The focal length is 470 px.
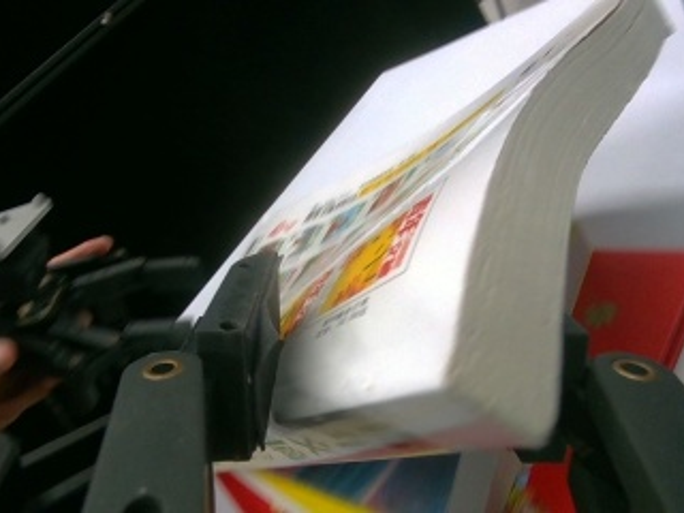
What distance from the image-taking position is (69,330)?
0.910 feet

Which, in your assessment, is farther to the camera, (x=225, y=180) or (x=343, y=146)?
(x=225, y=180)

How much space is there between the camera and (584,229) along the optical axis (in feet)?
0.714

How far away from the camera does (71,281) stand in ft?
1.032

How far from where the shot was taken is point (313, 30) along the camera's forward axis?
1416 mm

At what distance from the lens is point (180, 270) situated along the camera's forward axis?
0.344 metres

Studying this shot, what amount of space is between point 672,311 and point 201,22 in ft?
4.470

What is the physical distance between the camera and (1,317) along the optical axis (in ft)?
0.900

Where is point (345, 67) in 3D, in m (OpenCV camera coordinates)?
(0.010, -0.602, 1.478)

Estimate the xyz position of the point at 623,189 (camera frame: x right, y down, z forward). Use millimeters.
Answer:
(131, -31, 219)

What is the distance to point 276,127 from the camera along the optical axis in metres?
1.372

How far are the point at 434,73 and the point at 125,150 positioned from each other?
3.054ft

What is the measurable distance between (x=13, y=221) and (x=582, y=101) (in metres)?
0.309

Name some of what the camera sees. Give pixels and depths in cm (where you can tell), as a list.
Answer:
- red book (646, 300): 16.4 cm
- white book (473, 266)

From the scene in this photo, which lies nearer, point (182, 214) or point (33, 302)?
point (33, 302)

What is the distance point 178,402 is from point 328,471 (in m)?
0.117

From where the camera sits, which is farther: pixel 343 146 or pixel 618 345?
pixel 343 146

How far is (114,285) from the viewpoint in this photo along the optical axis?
1.063ft
